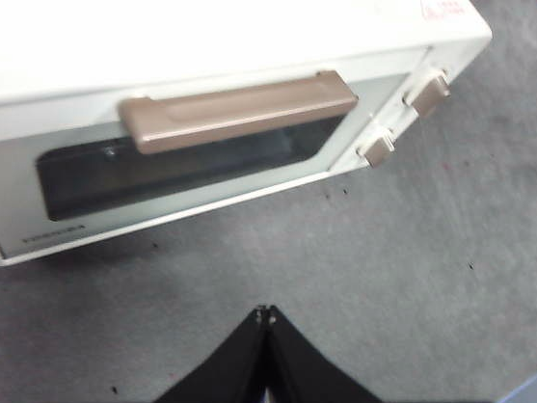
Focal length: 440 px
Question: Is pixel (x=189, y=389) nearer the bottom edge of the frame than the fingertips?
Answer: Yes.

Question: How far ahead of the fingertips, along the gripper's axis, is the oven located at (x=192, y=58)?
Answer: Roughly 0.130 metres ahead of the tips.

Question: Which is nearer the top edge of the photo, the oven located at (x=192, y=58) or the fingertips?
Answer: The oven located at (x=192, y=58) is closer to the top edge than the fingertips.

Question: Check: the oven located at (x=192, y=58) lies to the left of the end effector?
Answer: Yes.

